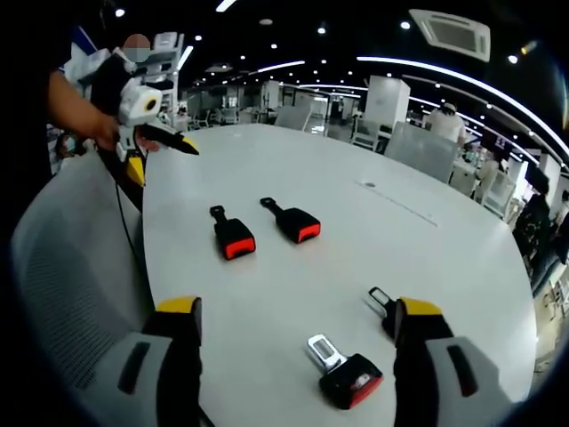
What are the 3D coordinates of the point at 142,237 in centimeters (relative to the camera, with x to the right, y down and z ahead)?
(-28.7, 3.7, 27.9)

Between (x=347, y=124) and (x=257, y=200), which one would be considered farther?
(x=347, y=124)

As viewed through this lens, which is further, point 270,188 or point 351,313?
point 270,188

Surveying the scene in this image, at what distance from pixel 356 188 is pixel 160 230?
510 mm

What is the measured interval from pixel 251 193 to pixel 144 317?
34.7 cm

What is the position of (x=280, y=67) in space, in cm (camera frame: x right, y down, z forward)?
(-34.6, -500.8, 474.6)

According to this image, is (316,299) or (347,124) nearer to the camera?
(316,299)

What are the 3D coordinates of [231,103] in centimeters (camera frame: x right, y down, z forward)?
(-204.3, -393.9, 537.2)

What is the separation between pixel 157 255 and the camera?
0.243 m

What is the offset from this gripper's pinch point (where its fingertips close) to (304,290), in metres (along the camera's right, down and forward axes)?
(0.014, 0.032, 0.105)

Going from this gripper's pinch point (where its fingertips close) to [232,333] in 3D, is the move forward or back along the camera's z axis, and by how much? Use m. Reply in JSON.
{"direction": "forward", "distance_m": 0.045}

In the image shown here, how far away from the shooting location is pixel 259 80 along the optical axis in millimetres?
5326

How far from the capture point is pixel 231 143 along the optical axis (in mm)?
900

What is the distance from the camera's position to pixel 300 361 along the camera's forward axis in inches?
5.94

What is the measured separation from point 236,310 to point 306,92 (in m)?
7.071

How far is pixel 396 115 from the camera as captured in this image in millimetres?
3862

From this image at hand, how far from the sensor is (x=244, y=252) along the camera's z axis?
0.870ft

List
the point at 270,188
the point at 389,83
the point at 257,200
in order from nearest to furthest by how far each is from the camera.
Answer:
the point at 257,200 < the point at 270,188 < the point at 389,83

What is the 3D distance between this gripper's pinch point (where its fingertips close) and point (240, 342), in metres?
0.098

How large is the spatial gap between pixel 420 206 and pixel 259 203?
472mm

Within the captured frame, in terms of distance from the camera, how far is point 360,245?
312mm

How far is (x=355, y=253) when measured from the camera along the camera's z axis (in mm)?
296

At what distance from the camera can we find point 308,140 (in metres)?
1.092

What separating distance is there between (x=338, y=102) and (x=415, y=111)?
9.150ft

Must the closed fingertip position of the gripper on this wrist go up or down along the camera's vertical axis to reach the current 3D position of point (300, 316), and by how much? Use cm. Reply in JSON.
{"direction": "down", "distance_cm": 5.3}

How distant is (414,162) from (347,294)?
3.297ft

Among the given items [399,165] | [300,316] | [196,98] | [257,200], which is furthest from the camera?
[196,98]
